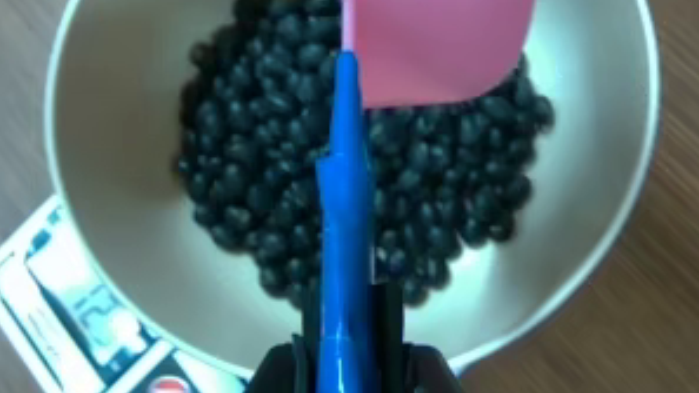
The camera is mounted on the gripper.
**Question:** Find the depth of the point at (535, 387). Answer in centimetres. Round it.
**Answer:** 28 centimetres

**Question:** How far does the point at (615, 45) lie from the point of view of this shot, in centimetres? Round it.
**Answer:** 21 centimetres

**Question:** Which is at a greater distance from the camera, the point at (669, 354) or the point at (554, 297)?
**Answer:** the point at (669, 354)

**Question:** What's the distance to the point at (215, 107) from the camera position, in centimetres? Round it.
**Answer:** 26 centimetres

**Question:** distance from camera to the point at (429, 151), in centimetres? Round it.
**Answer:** 25 centimetres

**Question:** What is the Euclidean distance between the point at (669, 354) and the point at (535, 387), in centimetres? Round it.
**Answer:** 5 centimetres

